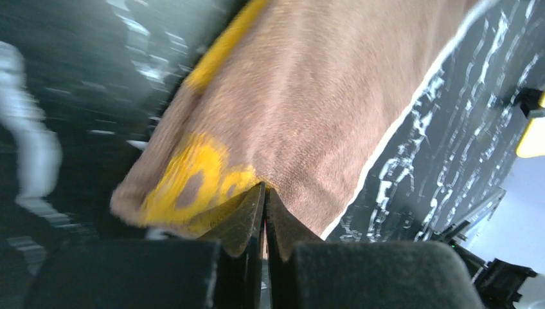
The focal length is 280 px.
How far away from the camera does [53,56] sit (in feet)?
0.26

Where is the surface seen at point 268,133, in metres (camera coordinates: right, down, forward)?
(0.000, -0.011, 0.126)

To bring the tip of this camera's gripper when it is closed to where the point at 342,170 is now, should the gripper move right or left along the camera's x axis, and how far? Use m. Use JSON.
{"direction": "right", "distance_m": 0.047}

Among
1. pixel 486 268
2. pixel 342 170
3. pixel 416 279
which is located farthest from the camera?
pixel 486 268

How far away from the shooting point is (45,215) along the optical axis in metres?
0.10

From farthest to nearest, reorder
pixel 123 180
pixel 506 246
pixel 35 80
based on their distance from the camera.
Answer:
1. pixel 506 246
2. pixel 123 180
3. pixel 35 80

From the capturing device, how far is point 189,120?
0.11m

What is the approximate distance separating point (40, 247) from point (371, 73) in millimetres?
165

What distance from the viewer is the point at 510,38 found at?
10.88 inches

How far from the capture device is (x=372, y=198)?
24.6 centimetres

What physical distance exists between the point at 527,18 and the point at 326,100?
0.977ft

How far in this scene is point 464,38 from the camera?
22.0cm

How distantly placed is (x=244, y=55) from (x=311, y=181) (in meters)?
0.08

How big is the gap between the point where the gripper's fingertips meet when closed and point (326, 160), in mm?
39

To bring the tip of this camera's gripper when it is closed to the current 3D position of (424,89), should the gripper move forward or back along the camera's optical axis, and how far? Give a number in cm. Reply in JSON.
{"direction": "forward", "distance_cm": 6.7}

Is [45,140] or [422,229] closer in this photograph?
[45,140]

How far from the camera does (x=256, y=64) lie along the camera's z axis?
0.11 meters

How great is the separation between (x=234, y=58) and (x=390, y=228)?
0.908 ft

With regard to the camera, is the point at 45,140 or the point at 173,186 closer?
the point at 45,140

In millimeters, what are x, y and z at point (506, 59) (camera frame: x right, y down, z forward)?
(259, -105, 297)

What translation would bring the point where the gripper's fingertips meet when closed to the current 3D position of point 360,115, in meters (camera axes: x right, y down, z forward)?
(0.054, -0.042, 0.007)

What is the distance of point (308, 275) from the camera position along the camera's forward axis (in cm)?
3.1

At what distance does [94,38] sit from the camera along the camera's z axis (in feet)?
0.27

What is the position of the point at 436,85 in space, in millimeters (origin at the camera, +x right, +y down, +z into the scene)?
(137, -58, 224)

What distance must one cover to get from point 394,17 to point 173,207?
0.468 feet

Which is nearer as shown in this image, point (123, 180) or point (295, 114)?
point (123, 180)
